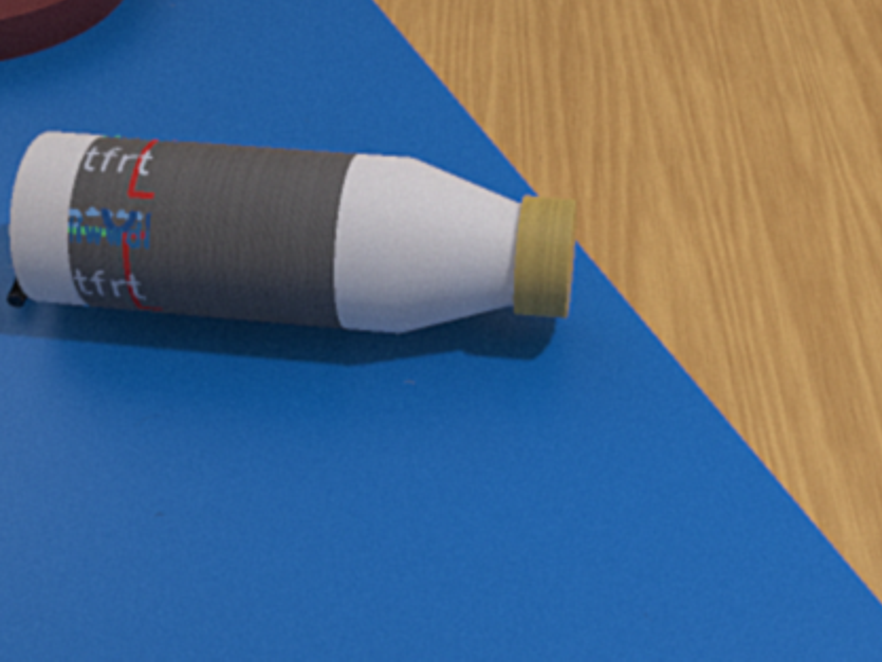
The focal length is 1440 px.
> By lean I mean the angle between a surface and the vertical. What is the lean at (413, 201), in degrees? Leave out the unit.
64
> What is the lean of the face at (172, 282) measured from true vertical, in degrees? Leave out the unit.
2
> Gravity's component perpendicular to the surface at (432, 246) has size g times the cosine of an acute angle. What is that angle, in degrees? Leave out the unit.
51
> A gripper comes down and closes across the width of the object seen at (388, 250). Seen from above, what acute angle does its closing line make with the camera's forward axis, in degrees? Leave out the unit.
9
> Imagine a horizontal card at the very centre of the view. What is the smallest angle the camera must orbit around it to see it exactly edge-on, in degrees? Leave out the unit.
43
